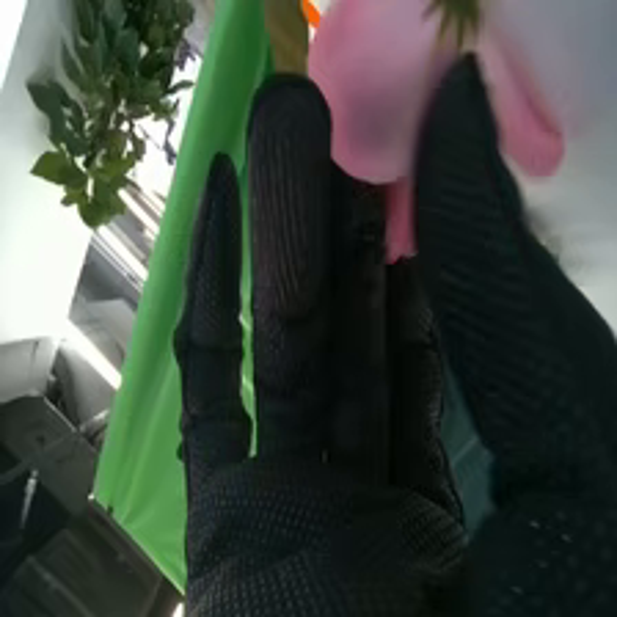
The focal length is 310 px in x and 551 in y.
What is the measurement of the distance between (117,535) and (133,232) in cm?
195.4

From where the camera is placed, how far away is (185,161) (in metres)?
1.23

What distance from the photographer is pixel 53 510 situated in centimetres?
220.3

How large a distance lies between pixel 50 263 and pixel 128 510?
1.90 metres

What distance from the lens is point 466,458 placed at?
28.67 inches

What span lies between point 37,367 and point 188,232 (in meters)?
2.47

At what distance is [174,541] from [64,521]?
5.068 ft

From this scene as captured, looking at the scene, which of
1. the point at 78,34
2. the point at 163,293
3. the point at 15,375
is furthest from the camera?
the point at 15,375

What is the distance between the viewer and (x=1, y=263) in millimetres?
2103

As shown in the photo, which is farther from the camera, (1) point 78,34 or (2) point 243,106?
(1) point 78,34

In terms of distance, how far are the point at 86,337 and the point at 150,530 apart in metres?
2.25

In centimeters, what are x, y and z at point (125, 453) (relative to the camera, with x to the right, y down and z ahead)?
(-77.6, 34.4, 128.8)

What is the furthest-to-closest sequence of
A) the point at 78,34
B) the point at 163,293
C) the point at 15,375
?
the point at 15,375, the point at 78,34, the point at 163,293

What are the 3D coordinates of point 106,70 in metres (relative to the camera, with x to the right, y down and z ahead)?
(-1.332, -0.862, 1.999)

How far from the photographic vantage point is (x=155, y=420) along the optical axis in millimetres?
1263

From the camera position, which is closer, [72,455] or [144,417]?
[144,417]

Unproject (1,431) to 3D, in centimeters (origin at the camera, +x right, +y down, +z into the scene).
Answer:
(-233.0, 52.6, 232.6)

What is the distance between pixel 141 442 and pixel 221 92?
2.853ft

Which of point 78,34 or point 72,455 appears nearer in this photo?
point 78,34

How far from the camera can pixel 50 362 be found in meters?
2.85

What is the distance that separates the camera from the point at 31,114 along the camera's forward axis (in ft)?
6.33

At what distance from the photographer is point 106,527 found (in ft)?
7.79

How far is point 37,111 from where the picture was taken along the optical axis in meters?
1.95
